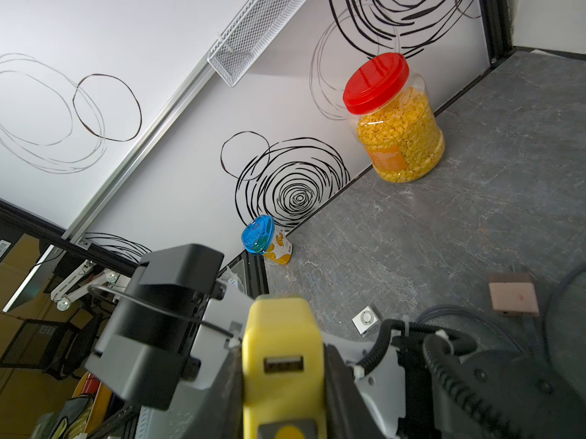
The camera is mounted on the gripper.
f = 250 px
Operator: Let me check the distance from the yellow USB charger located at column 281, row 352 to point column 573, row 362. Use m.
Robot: Roughly 0.372 meters.
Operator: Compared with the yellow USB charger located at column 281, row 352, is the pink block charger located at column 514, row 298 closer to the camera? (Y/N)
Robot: N.
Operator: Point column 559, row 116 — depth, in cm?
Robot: Roughly 40.2 centimeters.
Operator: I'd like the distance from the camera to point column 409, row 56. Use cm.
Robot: Roughly 54.2 centimeters.
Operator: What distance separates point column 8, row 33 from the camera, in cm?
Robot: Roughly 37.4 centimeters.
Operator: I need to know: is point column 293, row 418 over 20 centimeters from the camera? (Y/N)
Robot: N.
